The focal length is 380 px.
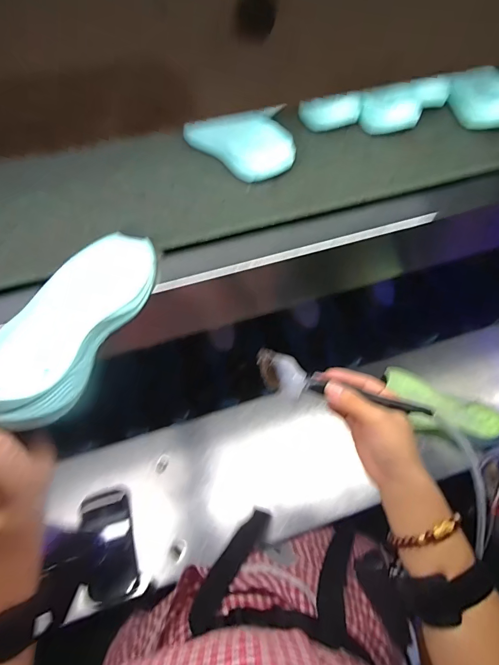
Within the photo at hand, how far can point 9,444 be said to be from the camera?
0.259m

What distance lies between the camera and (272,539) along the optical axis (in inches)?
26.01

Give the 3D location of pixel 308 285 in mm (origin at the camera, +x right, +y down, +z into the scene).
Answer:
(132, -109, 853)

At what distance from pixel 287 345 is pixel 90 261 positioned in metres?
0.561

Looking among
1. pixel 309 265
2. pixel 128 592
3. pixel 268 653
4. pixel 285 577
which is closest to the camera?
pixel 268 653

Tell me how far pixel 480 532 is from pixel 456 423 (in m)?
0.346

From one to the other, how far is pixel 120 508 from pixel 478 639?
54.6 centimetres

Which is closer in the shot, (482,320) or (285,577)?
(285,577)

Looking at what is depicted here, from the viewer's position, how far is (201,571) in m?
0.474

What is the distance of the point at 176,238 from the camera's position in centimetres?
42.9

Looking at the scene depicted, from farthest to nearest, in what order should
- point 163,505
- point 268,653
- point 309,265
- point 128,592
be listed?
point 309,265, point 163,505, point 128,592, point 268,653

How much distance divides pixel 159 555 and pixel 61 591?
36.0 cm

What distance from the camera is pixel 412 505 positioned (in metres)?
0.340

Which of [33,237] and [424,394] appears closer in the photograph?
[33,237]

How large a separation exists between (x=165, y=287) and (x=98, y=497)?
472mm

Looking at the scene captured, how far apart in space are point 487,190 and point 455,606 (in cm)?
43.7

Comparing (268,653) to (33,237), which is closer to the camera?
(268,653)

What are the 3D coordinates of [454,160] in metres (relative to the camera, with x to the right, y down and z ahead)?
(0.266, -0.225, 0.482)

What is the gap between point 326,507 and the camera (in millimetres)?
679

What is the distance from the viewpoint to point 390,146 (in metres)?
0.506

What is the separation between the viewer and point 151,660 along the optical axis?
1.099 ft

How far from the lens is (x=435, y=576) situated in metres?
0.328

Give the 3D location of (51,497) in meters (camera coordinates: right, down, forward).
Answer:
(-0.341, 0.282, 0.688)
